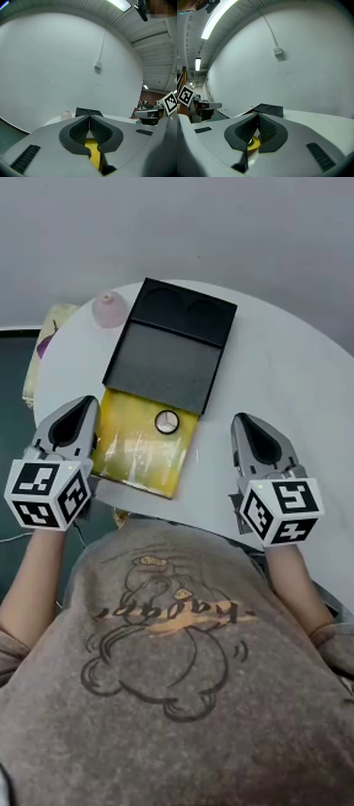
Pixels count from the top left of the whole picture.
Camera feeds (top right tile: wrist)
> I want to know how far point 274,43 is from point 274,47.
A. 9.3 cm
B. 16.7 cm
A
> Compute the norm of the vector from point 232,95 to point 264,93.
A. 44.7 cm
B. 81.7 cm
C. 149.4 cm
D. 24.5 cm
B
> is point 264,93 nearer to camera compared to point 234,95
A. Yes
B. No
A
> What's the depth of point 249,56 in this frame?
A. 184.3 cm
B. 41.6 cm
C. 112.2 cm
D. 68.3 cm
D
